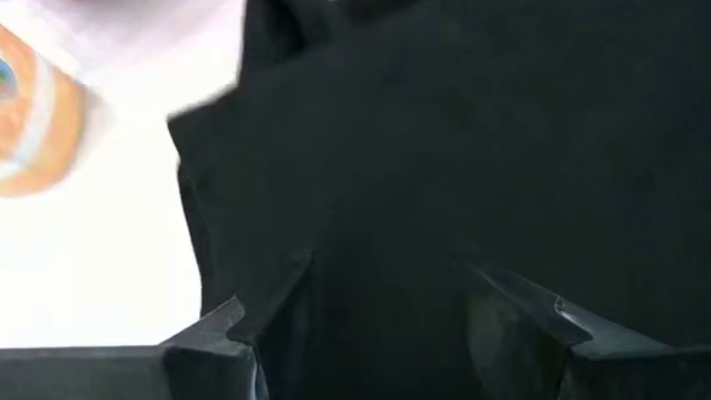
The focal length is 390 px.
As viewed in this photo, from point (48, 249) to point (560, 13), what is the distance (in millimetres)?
294

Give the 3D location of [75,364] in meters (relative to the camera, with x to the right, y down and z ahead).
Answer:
(-0.025, 0.015, 0.035)

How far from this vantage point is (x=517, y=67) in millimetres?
198

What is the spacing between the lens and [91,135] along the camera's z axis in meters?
0.22

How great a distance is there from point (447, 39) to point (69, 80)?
0.21m

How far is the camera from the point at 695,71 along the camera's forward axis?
187mm

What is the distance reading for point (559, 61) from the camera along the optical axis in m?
0.20

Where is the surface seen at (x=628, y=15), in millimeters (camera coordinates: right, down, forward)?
(137, -93, 199)

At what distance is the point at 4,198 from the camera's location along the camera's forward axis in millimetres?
213

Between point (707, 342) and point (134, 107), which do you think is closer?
point (707, 342)

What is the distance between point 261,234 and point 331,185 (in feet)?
0.13

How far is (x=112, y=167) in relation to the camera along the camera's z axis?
212 mm

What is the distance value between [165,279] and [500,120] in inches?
7.10

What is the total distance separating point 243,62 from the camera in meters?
0.21

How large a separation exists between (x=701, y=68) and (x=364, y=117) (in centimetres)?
16.0

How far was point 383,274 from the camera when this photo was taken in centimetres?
17.6

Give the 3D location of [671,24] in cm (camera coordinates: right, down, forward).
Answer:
(15.5, -8.6, 19.5)

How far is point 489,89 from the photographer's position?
7.71 inches

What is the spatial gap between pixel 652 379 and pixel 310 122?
6.91 inches
